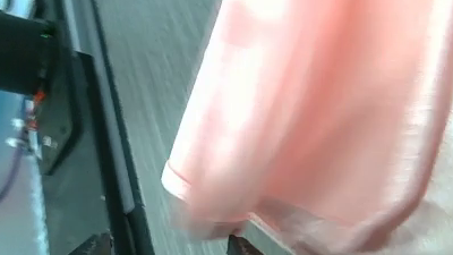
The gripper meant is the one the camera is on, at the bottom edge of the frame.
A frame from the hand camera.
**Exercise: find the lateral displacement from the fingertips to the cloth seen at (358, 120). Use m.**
Right 0.058 meters

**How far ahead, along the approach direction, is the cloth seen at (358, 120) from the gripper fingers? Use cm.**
Roughly 2.0 centimeters

